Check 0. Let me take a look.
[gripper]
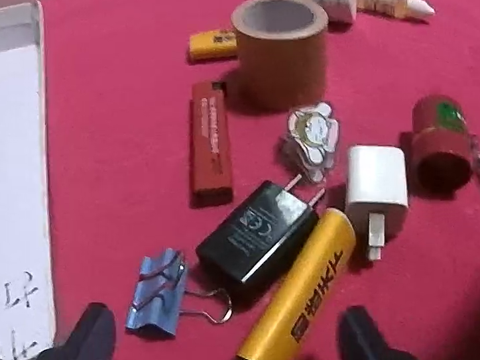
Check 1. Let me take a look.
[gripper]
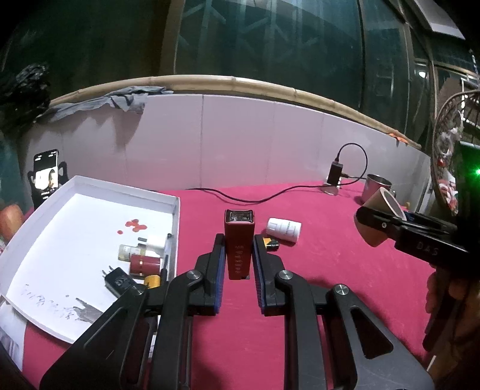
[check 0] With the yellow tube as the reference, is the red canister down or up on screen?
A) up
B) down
A

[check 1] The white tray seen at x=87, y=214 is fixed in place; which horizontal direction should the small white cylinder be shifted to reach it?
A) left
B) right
A

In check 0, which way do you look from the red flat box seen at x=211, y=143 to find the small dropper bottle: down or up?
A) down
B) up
B

